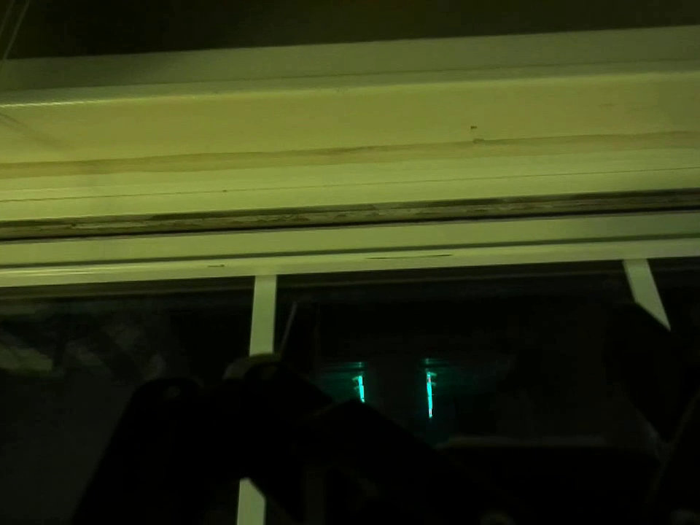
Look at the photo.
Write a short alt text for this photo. A dim, green-tinted view of a pale window frame with dark panes and black shapes in front of it.
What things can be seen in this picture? There is a pale window frame with narrow dividing bars, dark glass panes, two glowing teal streaks and some black silhouetted shapes.
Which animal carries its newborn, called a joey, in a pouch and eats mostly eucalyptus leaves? The koala carries its joey in a pouch and eats mostly eucalyptus leaves.
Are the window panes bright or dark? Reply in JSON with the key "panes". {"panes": "dark"}
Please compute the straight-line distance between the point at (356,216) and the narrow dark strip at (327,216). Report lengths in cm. 2.2
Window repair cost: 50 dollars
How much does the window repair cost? The window repair costs 50 dollars.
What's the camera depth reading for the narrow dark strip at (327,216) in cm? 39.9
